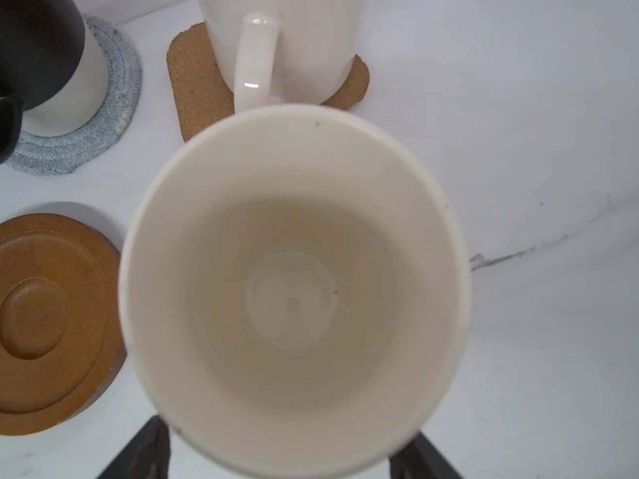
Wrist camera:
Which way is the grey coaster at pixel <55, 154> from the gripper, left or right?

left

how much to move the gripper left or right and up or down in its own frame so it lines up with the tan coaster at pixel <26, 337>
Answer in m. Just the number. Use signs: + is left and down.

[0.136, 0.030]

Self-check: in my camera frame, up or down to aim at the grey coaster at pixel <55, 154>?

up

